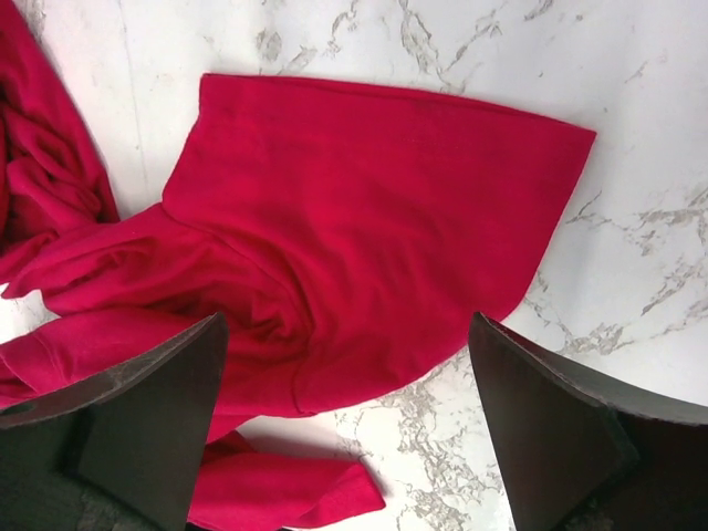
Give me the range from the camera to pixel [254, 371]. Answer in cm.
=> ~20.5 cm
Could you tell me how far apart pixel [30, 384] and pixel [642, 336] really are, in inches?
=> ~11.7 in
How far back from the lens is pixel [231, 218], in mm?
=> ~211 mm
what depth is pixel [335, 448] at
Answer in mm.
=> ~243 mm
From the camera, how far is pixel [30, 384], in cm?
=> ~22.8 cm
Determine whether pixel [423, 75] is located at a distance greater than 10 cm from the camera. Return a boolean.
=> true
